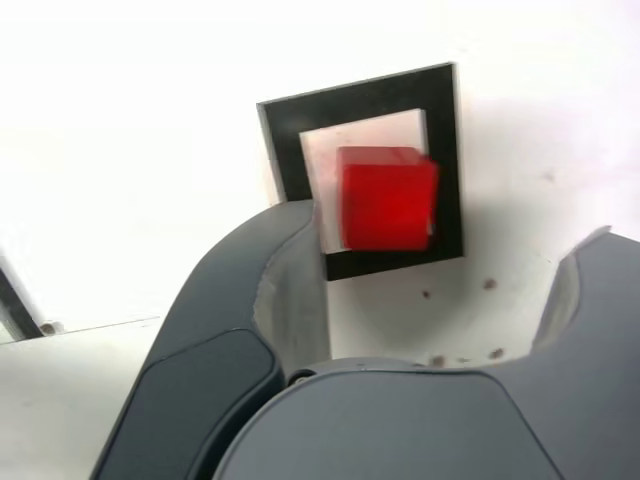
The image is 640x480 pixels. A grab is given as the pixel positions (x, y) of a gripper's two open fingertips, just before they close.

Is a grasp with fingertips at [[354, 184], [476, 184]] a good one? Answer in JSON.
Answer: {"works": false, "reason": "finger_hits_object"}

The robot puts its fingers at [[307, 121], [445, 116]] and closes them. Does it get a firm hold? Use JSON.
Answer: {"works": false, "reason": "slips"}

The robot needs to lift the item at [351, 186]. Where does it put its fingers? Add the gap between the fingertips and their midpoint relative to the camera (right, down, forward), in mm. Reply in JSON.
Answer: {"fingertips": [[316, 190], [437, 191]], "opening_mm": 63, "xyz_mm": [31, -26, 202]}

